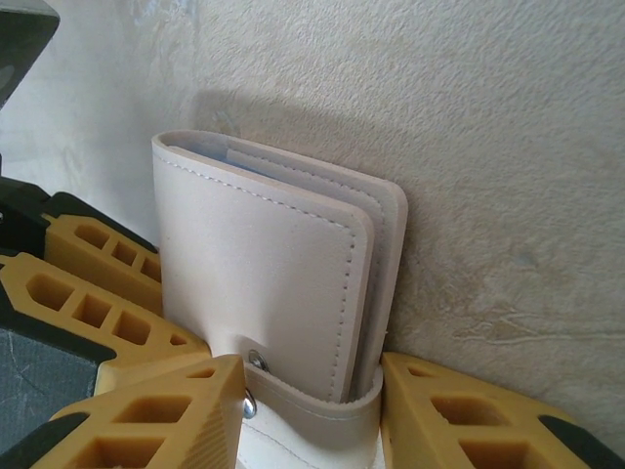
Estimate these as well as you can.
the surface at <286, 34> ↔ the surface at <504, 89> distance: 2.0 in
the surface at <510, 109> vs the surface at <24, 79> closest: The surface at <510, 109>
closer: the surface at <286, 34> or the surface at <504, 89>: The surface at <504, 89>
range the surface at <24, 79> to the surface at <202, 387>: 10.1 in
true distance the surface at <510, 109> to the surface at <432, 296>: 1.5 in
